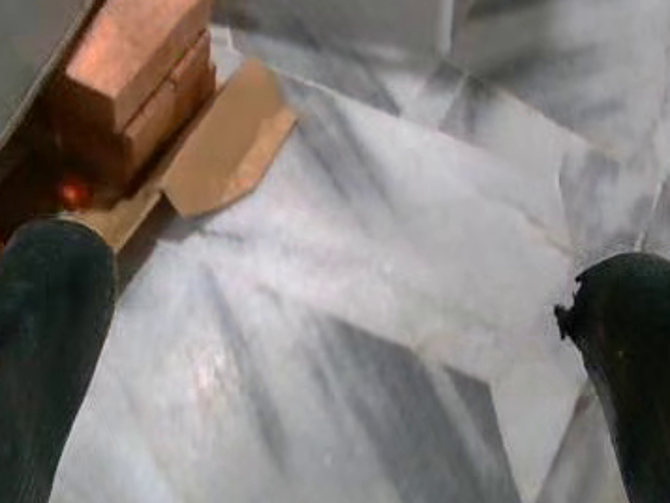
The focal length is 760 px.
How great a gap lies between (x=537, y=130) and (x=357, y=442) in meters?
0.516

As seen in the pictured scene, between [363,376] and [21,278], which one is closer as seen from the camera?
[21,278]

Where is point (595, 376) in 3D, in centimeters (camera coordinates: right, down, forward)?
(3.4, 1.6, 10.2)

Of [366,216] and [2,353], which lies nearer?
[2,353]

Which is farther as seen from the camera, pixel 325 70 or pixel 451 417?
pixel 325 70

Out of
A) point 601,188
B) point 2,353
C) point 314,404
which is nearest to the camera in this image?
point 2,353

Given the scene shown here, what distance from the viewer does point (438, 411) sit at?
0.866 m

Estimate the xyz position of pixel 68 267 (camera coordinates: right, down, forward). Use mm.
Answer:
(-33, 2, 93)

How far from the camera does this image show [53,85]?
30.95 inches

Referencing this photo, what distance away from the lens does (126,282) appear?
86.8 cm

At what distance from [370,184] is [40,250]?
89.9 centimetres

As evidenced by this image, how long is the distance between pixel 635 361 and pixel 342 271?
83.4 centimetres

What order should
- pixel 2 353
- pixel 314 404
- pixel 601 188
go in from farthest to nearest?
pixel 601 188, pixel 314 404, pixel 2 353

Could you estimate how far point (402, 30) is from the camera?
112.0 cm

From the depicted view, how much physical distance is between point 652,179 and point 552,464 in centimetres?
44.3

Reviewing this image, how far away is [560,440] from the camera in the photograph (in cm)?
87.9

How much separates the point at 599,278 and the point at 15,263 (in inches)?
2.90

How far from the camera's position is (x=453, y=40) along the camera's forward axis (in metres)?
1.128

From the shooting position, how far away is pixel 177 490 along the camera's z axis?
772 mm

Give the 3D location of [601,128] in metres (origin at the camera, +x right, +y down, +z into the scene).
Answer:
(0.373, -0.173, 1.103)

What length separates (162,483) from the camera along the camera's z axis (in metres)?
0.773

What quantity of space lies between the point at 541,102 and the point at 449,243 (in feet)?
0.937

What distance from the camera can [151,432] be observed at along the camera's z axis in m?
0.794
